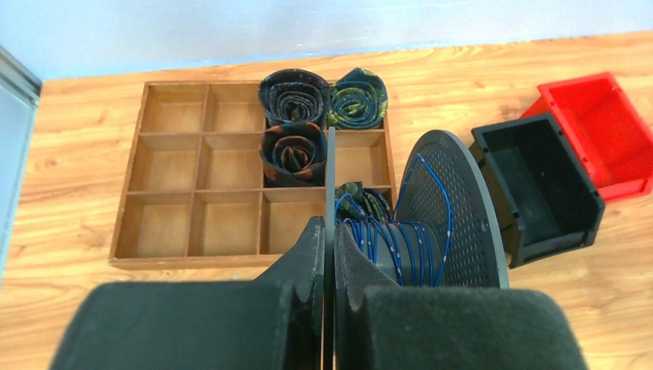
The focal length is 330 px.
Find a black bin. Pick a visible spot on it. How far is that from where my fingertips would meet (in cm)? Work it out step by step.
Where the fingertips would meet: at (330, 229), depth ≈ 14.9 cm
Black bin: at (550, 206), depth ≈ 47.4 cm
Ahead = object depth - fingertip depth = 47.4 - 14.9 = 32.5 cm
Right of the fingertips ≈ 31.4 cm
Down from the fingertips ≈ 0.7 cm
Total distance = √(ahead² + right² + down²) = √(32.5² + 31.4² + 0.7²) = 45.2 cm
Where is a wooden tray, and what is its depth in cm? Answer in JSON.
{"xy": [202, 219], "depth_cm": 44.3}
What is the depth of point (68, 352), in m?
0.03
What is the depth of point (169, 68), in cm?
54.7
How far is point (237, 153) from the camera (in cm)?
48.7
